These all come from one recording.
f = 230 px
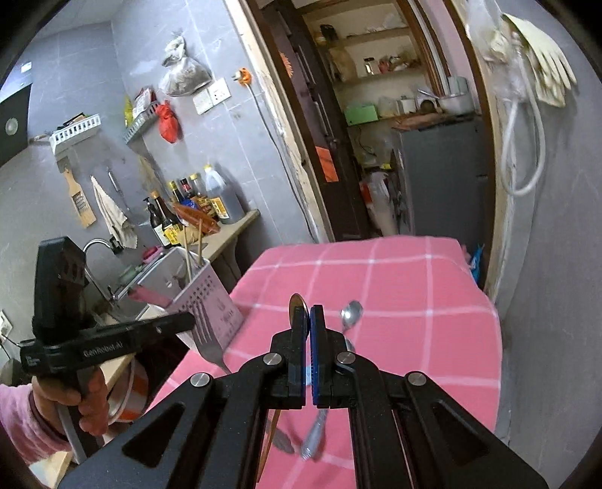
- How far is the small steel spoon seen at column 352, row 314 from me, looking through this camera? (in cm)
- approx. 32.3 cm
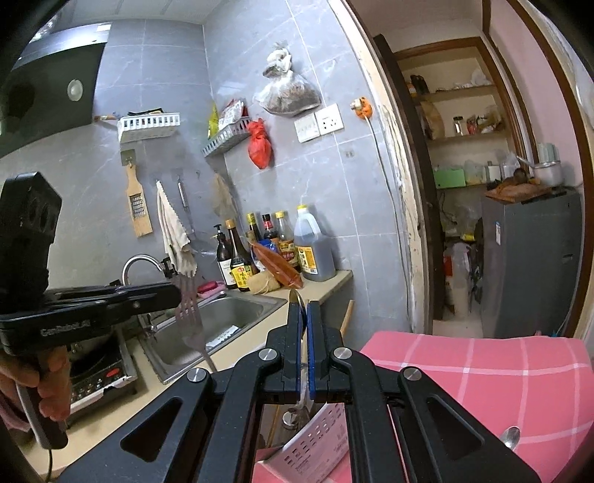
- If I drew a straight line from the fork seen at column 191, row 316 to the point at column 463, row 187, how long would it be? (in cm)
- approx. 190.9 cm
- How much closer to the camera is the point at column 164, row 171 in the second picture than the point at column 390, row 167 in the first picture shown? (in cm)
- 93.6 cm
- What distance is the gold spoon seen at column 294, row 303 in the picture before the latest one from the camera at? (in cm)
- approx. 13.0 cm
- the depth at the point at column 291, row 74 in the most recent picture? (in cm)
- approx. 56.7 cm
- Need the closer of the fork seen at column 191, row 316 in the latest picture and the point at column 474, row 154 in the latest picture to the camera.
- the fork seen at column 191, row 316 in the latest picture
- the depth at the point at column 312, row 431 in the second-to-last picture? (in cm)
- approx. 19.5 cm
